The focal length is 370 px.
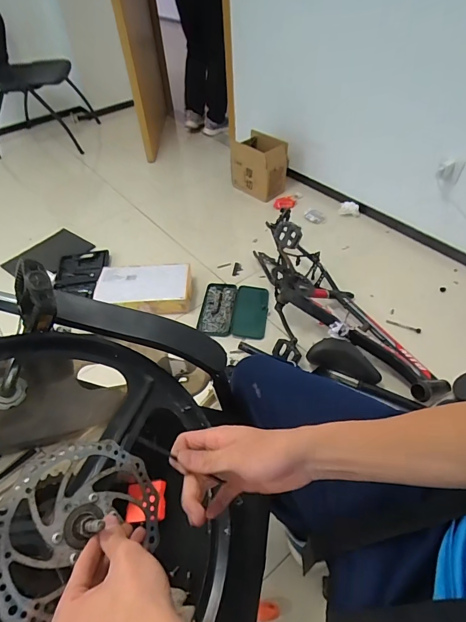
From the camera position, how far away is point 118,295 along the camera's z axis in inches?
54.77

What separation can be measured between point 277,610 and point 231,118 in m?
2.26

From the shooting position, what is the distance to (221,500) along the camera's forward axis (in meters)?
0.39

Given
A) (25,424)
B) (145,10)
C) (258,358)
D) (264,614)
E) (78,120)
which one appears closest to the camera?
(25,424)

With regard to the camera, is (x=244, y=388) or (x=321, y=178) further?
(x=321, y=178)

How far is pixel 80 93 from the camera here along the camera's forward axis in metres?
2.37

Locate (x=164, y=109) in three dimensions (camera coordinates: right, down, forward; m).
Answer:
(-0.459, -1.358, 2.473)

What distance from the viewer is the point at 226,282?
1496 millimetres

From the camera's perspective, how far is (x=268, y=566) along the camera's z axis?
841 millimetres

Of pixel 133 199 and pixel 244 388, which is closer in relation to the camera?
pixel 244 388

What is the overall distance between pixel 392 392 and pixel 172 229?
115.8 cm

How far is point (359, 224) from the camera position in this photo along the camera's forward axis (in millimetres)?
1750

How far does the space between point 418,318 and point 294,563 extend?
918 millimetres

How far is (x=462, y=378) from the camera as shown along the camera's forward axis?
1.519 ft

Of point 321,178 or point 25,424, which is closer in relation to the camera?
point 25,424

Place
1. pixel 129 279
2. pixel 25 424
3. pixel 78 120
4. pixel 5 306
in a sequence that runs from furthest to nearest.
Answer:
pixel 78 120 > pixel 129 279 > pixel 5 306 > pixel 25 424

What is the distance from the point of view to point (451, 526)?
37.7 cm

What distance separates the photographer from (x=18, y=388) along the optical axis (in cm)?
44.9

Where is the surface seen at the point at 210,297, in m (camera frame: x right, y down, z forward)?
(-0.088, -0.051, 1.424)

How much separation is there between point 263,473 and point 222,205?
1.61m

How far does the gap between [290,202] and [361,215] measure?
0.35 meters

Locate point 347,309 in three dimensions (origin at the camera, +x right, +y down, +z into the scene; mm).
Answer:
(412, -5, 1325)

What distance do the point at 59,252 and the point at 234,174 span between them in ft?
3.02
